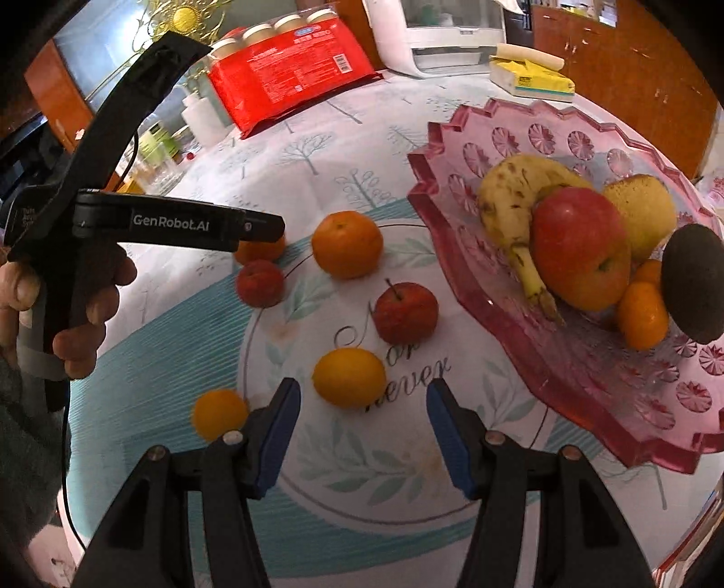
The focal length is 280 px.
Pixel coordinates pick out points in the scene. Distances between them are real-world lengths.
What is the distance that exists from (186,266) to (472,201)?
0.265 meters

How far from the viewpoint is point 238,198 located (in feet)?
0.904

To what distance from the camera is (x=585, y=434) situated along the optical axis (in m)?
0.105

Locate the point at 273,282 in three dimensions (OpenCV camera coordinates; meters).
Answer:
(-0.059, -0.019, 0.174)

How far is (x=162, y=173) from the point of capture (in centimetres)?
35.0

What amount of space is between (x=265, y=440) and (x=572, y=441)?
0.495 ft

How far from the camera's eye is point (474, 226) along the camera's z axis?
131 millimetres

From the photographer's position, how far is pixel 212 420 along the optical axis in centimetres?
12.8

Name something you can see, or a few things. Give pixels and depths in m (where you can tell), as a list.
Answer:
- pink cut-glass scalloped bowl (511, 131)
- yellow-orange citrus fruit (349, 377): 0.126 m

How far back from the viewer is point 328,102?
0.384m

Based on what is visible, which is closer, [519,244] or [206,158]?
[519,244]

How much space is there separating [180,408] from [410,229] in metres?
0.220

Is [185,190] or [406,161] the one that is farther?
[185,190]

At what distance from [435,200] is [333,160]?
0.206 metres

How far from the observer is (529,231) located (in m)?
0.122

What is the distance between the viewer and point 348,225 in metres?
0.162

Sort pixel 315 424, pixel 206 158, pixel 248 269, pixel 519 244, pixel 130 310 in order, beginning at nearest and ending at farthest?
pixel 519 244 < pixel 315 424 < pixel 248 269 < pixel 130 310 < pixel 206 158

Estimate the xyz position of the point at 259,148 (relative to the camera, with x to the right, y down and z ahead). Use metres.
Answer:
(-0.155, -0.242, 0.339)
